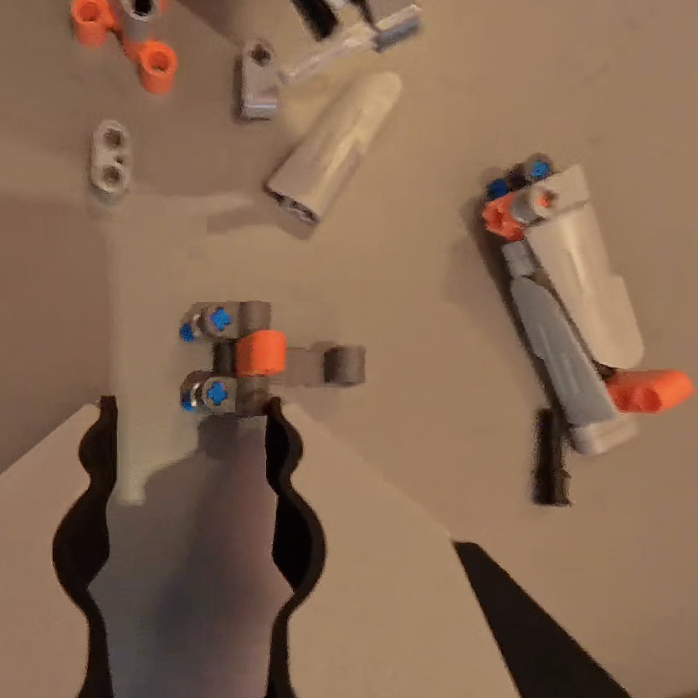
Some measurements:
Let me check the distance from the point at x=162, y=452 to the point at x=34, y=253. Answer in meters. A rough figure will do. Use a full sentence.
The actual distance between the point at x=162, y=452 and the point at x=34, y=253 is close to 0.05 metres.
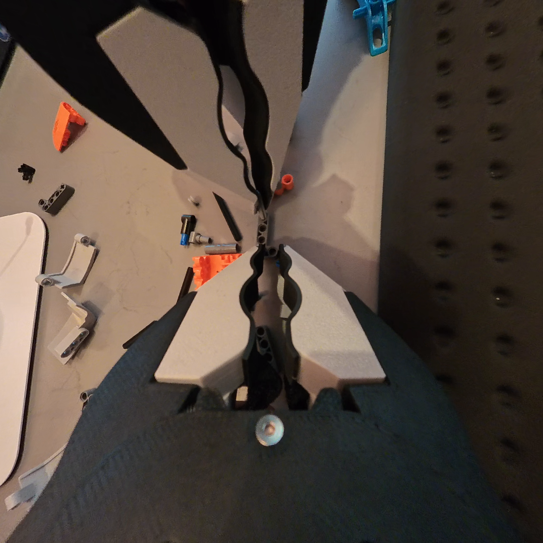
Let me check the distance from the dark dimpled board seen at x=470, y=264 to the white tray seen at x=17, y=323. Answer in meters. A rough figure will do. Use a full sentence.
The actual distance between the dark dimpled board seen at x=470, y=264 and the white tray seen at x=17, y=323 is close to 0.33 metres.
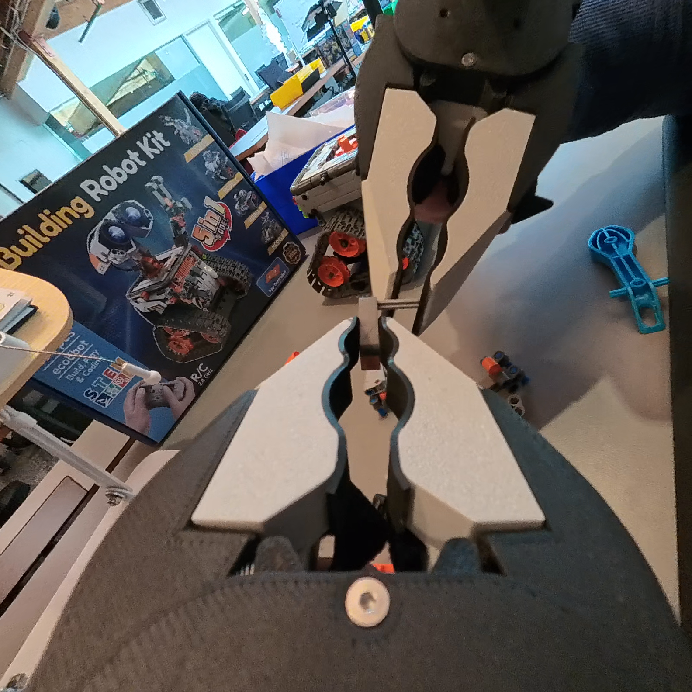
Let me check the distance from the blue kit box seen at x=134, y=256 to the tracked robot model seen at x=336, y=233. Answer in meters. A rough figure will do. Use a full sentence.
The actual distance between the blue kit box seen at x=134, y=256 and the tracked robot model seen at x=336, y=233 is close to 0.21 metres.
